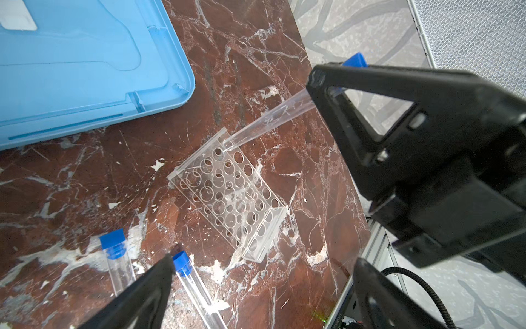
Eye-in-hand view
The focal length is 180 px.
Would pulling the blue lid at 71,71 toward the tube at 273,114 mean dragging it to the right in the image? yes
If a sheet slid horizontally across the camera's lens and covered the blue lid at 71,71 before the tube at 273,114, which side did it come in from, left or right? left
